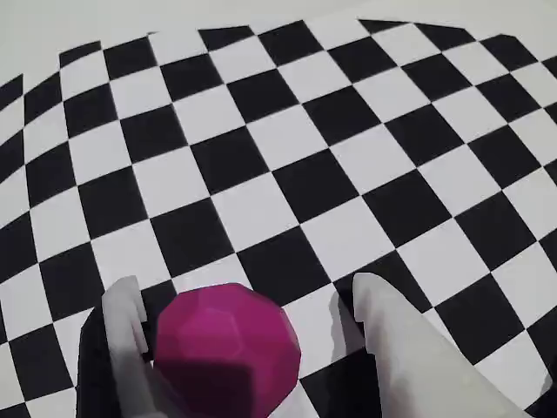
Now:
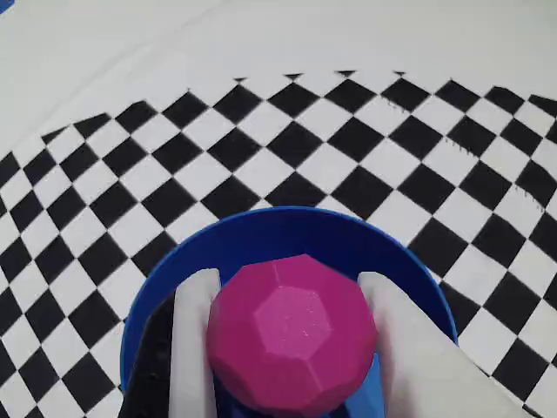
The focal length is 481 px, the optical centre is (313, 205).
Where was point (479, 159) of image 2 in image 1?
out of view
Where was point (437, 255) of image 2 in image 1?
out of view
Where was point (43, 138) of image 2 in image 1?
[363, 22]
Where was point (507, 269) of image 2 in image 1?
out of view
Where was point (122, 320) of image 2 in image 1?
[525, 330]
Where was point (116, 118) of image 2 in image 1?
[483, 42]
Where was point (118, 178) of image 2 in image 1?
[507, 123]
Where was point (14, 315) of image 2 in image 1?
[308, 281]
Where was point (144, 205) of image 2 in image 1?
[550, 174]
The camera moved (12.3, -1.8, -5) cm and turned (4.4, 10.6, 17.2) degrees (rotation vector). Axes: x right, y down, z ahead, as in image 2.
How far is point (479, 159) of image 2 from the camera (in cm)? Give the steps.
Same point in image 1: out of view, so can't triangulate
Depth by eye ≈ 21.3 cm
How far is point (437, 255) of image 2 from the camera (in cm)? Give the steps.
Same point in image 1: out of view, so can't triangulate
Depth by eye ≈ 18.7 cm
